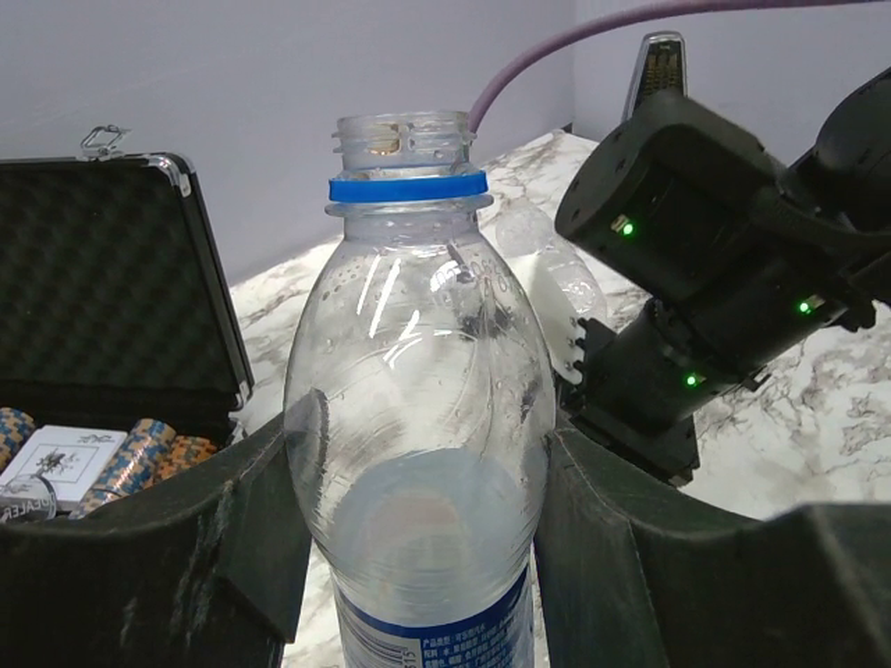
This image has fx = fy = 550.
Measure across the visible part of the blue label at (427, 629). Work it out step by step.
True span ≈ 4.3 cm
Edge pixels: (342, 640), (532, 617)
Span in the image = √((532 − 342)² + (640 − 617)²) = 191 px
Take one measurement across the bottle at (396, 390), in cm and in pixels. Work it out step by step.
True span ≈ 5.4 cm
Edge pixels: (286, 390), (553, 390)
Span in the image = 553 − 286 = 267 px
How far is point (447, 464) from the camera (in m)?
0.10
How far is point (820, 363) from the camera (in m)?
0.47
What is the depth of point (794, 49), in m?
0.63
